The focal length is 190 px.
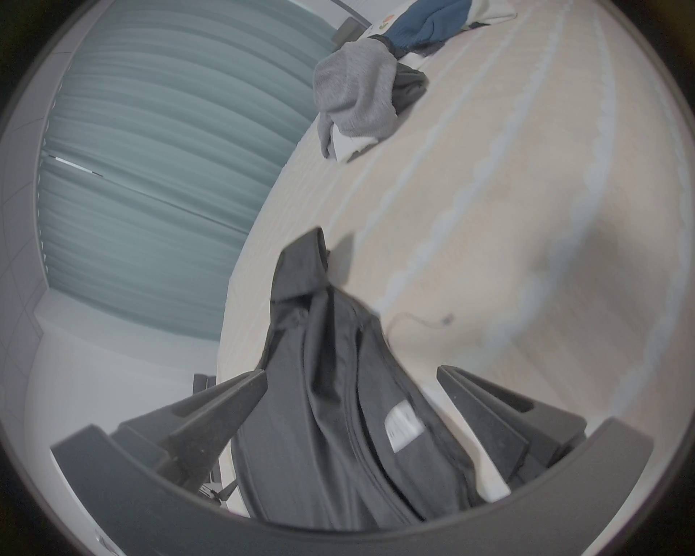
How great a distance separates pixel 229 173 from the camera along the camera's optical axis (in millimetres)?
1084

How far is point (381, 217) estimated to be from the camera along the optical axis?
0.176m

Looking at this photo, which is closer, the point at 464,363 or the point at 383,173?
the point at 464,363

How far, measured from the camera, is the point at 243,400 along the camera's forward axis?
0.066 meters

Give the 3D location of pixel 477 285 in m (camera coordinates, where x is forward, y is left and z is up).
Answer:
(0.096, -0.076, -0.004)

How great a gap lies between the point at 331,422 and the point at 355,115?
326 mm

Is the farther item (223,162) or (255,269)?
(223,162)

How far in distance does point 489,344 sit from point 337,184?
0.280 meters

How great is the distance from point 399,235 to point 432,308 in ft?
0.225

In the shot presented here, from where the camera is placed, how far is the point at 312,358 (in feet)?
0.530

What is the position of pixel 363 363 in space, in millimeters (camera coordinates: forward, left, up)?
(142, -13, -69)

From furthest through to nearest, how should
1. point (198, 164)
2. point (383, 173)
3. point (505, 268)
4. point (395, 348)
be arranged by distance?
point (198, 164) > point (383, 173) > point (395, 348) > point (505, 268)

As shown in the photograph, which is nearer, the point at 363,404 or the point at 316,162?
the point at 363,404

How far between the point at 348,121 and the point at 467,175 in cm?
17.3

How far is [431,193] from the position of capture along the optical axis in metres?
0.138

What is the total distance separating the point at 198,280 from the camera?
1479 millimetres

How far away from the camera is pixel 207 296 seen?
5.316 feet

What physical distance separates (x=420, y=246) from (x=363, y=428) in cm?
14.5

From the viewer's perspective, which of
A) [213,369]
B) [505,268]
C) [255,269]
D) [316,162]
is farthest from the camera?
[213,369]

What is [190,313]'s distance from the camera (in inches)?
65.47

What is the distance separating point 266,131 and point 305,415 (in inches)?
58.61

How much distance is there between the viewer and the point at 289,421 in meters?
0.190

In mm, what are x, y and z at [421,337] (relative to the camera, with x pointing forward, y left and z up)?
(114, -49, -39)
